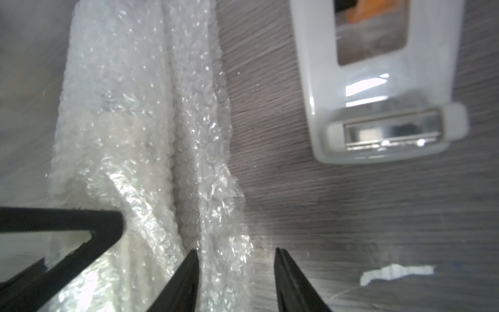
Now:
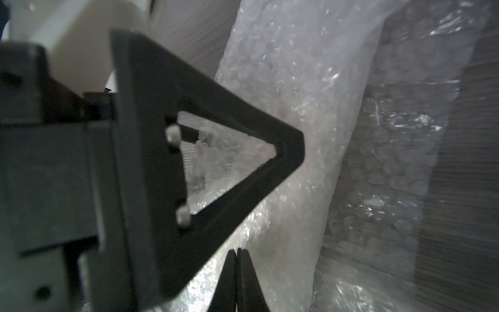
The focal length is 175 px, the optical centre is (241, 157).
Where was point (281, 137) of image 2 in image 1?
moved
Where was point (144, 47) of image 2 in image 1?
moved
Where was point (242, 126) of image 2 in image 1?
moved
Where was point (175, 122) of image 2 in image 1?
moved
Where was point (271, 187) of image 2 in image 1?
moved
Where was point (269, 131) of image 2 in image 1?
moved
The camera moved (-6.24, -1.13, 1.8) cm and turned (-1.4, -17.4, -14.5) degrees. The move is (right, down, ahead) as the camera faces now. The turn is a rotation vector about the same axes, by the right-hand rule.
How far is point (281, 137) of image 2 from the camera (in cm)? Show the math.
Same point in image 1: it moved, so can't triangulate
Depth ≈ 8.6 cm
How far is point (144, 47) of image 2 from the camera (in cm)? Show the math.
Same point in image 1: it moved, so can't triangulate
Depth ≈ 4.7 cm
